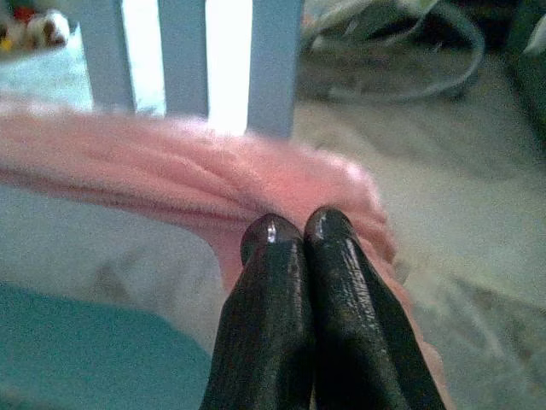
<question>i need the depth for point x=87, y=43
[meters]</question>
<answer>0.348 m</answer>
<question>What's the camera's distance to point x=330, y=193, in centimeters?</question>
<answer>11.0 cm</answer>
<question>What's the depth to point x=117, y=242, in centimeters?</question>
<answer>12.4 cm</answer>
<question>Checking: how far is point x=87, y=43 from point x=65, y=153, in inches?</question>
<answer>11.6 in</answer>
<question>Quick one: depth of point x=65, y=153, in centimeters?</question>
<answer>12.0 cm</answer>
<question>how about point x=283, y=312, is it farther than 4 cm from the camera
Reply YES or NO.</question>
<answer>YES</answer>
